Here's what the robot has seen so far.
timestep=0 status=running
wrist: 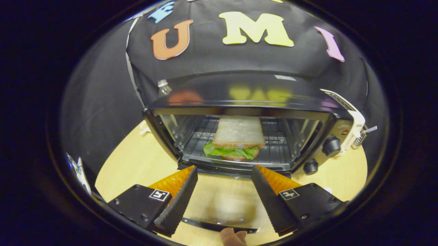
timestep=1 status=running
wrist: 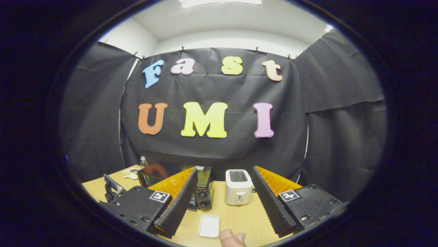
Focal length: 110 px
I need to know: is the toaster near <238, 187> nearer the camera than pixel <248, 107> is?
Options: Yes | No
Yes

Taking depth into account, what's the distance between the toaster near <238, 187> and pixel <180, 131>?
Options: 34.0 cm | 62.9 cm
62.9 cm

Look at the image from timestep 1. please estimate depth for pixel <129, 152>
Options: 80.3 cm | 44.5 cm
80.3 cm

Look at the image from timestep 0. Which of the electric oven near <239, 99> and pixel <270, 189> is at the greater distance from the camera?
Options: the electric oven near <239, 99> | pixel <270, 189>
the electric oven near <239, 99>

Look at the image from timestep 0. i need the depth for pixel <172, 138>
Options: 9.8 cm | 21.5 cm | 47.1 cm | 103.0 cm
21.5 cm

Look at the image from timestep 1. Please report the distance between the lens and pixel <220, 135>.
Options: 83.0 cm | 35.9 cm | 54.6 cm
83.0 cm

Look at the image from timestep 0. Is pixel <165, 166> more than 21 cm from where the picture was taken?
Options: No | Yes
Yes

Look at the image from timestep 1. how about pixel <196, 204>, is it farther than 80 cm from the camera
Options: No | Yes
No

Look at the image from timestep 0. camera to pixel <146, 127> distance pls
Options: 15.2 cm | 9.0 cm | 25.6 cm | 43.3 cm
43.3 cm

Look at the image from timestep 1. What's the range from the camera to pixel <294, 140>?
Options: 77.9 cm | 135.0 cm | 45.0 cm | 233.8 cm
77.9 cm

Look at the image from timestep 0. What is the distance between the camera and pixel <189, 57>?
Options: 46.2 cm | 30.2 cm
46.2 cm

